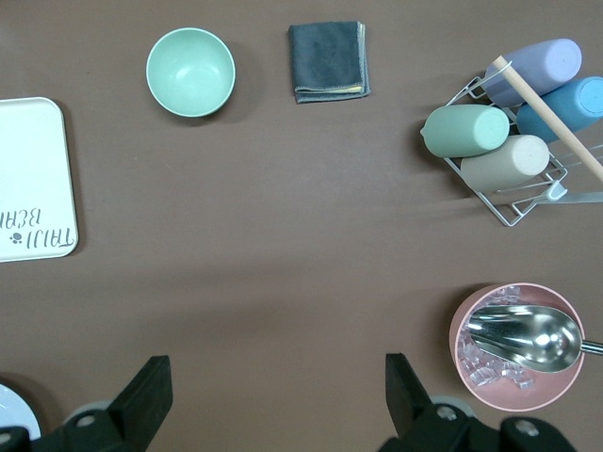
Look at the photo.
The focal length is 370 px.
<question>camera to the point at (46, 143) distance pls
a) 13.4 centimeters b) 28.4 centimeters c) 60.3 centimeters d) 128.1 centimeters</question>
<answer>c</answer>
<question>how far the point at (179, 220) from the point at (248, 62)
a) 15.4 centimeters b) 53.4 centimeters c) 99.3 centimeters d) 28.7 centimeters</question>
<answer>d</answer>
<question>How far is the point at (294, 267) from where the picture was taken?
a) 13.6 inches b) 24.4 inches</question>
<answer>b</answer>
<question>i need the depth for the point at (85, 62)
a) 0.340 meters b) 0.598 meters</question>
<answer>b</answer>
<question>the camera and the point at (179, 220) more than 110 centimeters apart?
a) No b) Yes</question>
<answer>a</answer>
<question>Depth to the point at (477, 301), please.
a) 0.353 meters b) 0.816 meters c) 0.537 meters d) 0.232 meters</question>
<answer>c</answer>
